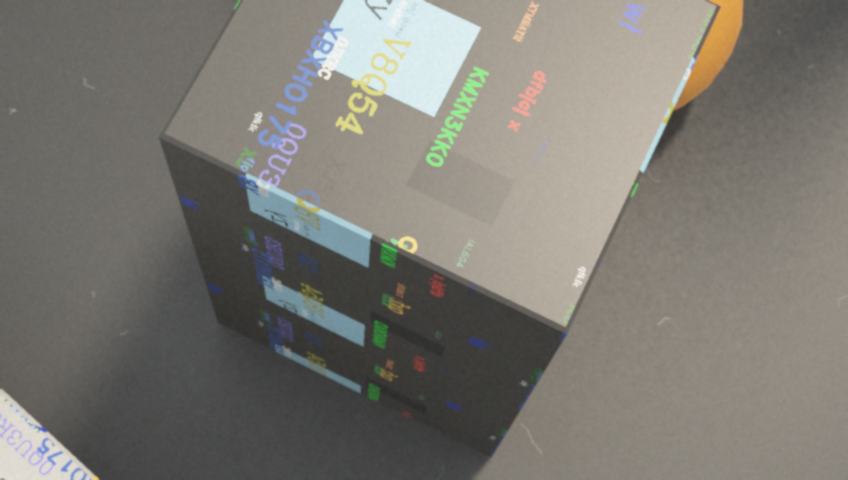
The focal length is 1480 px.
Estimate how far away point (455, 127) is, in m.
0.252
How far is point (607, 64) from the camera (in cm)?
25.7
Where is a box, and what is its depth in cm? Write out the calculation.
Location: (423, 183)
Edges: (212, 46), (613, 235)
Span in the image = √((613 − 212)² + (235 − 46)²) = 443 px
Real span ≈ 7.6 cm
Depth = focal length × real span / span in the image = 1480 × 7.6 / 443 = 25.4 cm
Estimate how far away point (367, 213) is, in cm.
24.7
